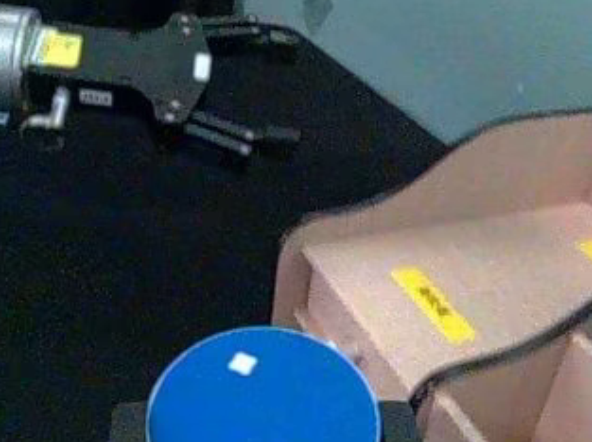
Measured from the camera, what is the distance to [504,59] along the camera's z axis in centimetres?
59.8

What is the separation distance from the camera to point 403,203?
0.37 meters

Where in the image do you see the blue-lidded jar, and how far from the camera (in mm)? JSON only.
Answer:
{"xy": [261, 429], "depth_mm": 149}

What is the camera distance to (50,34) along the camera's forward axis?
0.40m

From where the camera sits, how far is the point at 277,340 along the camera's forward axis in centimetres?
16.2

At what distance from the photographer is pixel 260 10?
1.01m

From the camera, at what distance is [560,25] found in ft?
1.77

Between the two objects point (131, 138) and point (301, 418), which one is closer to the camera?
point (301, 418)

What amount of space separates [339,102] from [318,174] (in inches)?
5.88

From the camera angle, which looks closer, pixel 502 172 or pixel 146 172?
pixel 502 172

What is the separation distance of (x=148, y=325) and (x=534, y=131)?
0.23 metres

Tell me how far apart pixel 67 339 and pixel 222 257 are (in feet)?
0.40

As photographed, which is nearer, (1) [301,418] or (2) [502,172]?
(1) [301,418]

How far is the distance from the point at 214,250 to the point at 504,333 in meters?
0.23

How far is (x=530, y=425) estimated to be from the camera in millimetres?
309

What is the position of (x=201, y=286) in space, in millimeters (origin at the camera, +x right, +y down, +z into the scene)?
(-59, 40, 460)

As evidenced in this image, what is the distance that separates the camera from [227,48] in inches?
17.08

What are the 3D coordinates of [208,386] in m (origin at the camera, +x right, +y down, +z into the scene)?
(-0.018, 0.034, 0.155)
